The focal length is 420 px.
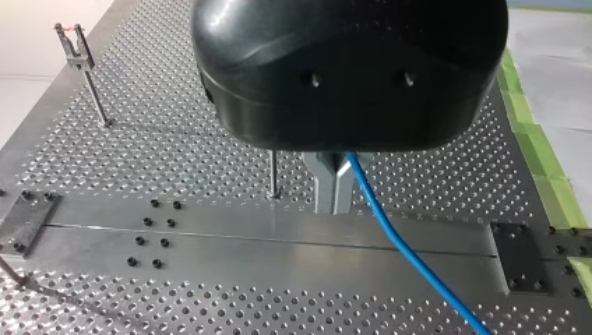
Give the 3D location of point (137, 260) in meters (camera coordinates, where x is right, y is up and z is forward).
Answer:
(-0.195, -0.101, 0.513)

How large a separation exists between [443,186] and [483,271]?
0.451ft

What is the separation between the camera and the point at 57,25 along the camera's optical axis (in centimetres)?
55.6

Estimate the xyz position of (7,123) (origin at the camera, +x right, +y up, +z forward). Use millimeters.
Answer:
(-1163, 212, 1693)

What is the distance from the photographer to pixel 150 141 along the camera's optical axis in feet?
2.145

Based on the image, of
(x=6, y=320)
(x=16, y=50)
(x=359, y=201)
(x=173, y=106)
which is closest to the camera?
(x=6, y=320)

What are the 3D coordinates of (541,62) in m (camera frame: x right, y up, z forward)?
(0.479, 0.228, 0.845)

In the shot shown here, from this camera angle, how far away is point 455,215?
575 mm

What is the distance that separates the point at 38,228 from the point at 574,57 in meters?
0.992

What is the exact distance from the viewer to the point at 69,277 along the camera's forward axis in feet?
1.630

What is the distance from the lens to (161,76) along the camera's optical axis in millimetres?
770

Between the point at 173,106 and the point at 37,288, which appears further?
the point at 173,106

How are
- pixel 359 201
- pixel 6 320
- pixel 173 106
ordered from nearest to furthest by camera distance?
pixel 6 320 < pixel 359 201 < pixel 173 106

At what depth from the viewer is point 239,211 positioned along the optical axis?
56.9cm

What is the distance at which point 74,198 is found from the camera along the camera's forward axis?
1.886ft

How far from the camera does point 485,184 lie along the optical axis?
2.017 feet

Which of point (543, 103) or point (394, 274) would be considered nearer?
point (394, 274)

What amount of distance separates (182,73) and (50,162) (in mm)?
273

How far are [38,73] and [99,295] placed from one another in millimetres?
1751

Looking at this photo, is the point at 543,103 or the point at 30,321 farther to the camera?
the point at 543,103

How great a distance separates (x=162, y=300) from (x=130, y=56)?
520 mm

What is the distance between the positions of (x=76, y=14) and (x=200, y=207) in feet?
4.789

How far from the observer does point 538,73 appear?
817 mm
